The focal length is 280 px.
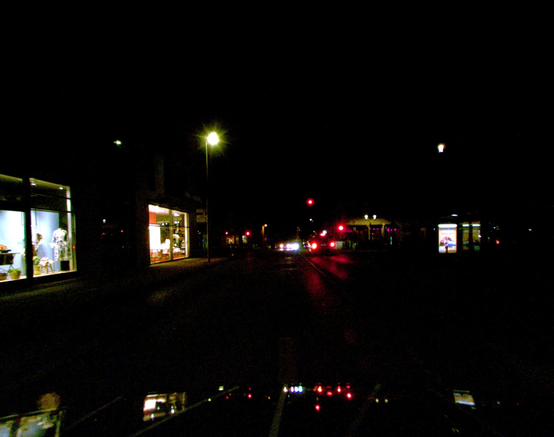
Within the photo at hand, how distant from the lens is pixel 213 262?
19.0 m

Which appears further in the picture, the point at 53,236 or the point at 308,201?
the point at 308,201

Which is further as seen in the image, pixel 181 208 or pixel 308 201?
pixel 308 201

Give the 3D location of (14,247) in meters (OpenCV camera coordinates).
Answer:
(-8.64, 1.00, 9.39)

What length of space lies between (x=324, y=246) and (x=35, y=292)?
1904cm

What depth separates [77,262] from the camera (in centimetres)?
1085

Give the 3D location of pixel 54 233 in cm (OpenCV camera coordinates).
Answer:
(-850, 61, 1092)

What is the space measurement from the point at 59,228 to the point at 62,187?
226cm

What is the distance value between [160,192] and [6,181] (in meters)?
8.07

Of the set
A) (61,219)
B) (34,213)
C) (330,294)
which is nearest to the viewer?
(330,294)

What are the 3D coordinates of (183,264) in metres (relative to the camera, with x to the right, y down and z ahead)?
(-5.77, 2.93, 17.26)

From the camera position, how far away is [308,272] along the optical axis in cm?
1336

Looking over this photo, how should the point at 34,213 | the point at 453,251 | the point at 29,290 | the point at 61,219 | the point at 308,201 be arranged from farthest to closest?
1. the point at 308,201
2. the point at 453,251
3. the point at 61,219
4. the point at 34,213
5. the point at 29,290

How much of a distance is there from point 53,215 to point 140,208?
3.97m

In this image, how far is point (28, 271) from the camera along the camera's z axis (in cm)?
887

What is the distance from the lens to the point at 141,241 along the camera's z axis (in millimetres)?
15235

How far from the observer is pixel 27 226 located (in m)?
8.98

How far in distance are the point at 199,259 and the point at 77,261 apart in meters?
11.0

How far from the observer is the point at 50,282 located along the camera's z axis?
31.3ft

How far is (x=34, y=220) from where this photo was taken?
1016cm

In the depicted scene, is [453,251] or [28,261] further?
[453,251]

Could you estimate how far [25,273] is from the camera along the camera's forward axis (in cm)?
881

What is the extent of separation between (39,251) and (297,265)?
39.9 ft
